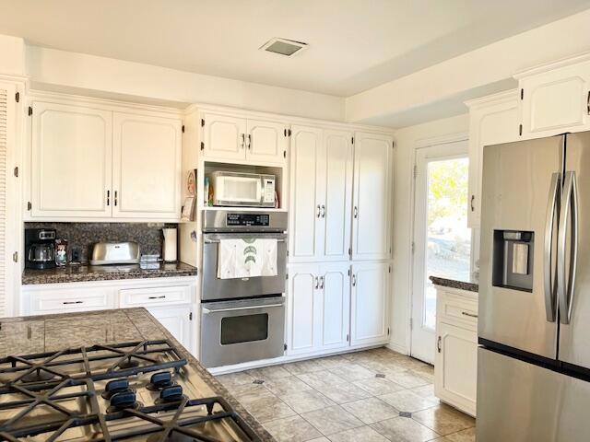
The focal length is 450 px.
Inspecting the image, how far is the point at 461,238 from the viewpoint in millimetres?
3746

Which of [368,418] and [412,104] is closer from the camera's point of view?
[368,418]

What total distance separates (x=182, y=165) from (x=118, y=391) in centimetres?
287

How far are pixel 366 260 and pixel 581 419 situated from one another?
244cm

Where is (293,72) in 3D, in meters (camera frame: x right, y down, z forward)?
(-0.01, -1.16, 3.51)

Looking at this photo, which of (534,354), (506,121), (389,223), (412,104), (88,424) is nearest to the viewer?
(88,424)

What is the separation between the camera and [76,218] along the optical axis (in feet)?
11.0

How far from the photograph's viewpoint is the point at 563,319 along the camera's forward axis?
6.62 feet

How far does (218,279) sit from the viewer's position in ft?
11.5

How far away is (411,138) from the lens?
13.9ft

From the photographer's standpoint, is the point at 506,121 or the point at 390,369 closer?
the point at 506,121

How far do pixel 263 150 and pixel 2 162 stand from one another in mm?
1831

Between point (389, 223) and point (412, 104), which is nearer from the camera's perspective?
point (412, 104)

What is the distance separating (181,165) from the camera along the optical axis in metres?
3.73

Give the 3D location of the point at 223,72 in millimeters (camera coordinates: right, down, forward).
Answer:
(-567, -1181, 3561)

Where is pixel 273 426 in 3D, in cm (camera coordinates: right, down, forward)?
(-14, 129, 281)

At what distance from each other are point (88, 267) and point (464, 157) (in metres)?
3.14

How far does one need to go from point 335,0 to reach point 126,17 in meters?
1.21

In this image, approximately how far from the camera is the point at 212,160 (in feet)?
11.5

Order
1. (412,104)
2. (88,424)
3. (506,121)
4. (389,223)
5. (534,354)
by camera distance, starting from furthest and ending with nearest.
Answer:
(389,223)
(412,104)
(506,121)
(534,354)
(88,424)

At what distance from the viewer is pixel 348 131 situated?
13.6 feet

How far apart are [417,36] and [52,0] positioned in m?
2.07

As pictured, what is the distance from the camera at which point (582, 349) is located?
1.96 m
